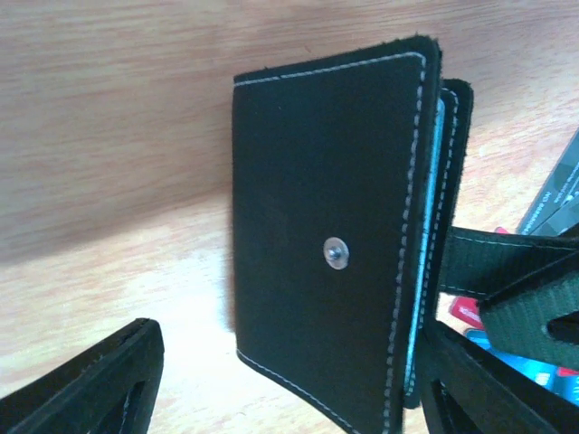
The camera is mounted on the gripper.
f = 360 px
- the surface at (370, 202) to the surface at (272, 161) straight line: 37 millimeters
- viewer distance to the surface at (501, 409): 62 millimeters
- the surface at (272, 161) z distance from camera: 110 millimeters
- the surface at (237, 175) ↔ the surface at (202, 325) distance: 65 millimeters
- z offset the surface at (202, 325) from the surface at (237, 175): 21 millimeters
